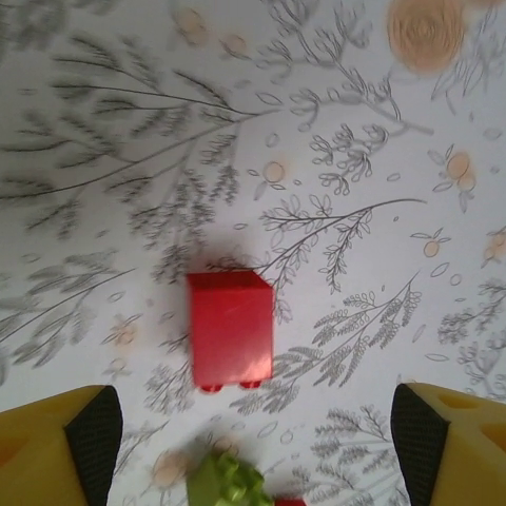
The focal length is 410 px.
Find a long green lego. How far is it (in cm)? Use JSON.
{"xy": [225, 480], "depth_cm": 17.5}
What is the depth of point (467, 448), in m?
0.063
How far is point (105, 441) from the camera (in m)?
0.086
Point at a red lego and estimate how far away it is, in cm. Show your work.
Location: (231, 303)
Opposite edges: (189, 332), (272, 329)
Size in the image = √((272 - 189)² + (332 - 329)²) = 83 px
Real size ≈ 3.1 cm
Distance from the camera = focal length · real size / size in the image = 410 · 3.1 / 83 = 15.3 cm
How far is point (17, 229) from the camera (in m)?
0.162
